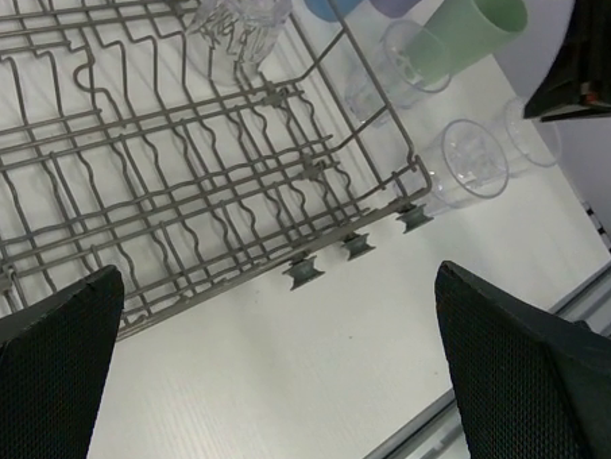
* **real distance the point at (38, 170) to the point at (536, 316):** 15.6 inches.
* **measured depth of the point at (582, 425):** 3.0 inches.
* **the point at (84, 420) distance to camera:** 4.8 inches.
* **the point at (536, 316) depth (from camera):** 4.1 inches.
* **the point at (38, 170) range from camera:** 15.8 inches.
